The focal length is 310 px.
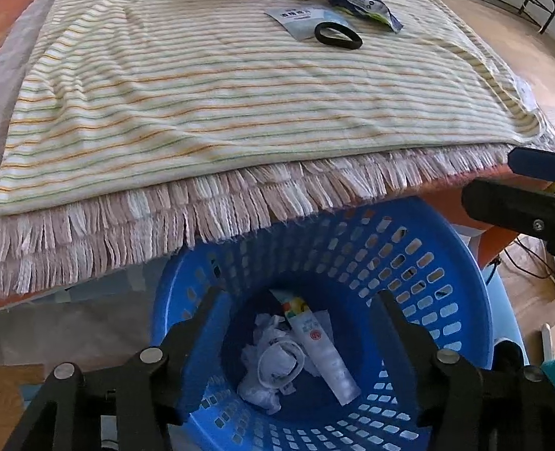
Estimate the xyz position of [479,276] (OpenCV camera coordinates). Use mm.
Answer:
(165, 43, 214)

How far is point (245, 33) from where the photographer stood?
219mm

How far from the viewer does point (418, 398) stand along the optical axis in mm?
61

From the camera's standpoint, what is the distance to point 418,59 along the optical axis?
0.24 metres

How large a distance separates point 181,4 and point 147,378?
30.6 cm

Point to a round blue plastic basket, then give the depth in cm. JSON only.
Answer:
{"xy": [441, 301], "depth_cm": 25.2}

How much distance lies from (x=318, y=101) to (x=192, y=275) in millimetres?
152

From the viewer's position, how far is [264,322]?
0.39 meters

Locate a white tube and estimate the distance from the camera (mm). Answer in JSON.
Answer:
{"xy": [322, 346], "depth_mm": 379}

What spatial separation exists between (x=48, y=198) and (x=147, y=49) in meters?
0.14

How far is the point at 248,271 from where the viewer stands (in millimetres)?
348

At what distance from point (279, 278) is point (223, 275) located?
12.4 centimetres

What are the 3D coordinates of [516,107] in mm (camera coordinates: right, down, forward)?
(265, -131, 252)

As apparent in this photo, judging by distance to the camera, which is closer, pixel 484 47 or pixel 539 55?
pixel 484 47

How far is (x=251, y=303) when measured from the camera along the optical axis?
397 mm

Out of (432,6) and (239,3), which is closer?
(239,3)

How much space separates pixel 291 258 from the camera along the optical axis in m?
0.37

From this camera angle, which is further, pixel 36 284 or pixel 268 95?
pixel 268 95

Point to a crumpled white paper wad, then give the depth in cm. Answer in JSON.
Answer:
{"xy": [274, 361], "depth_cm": 35.3}

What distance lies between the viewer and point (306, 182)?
0.17 meters
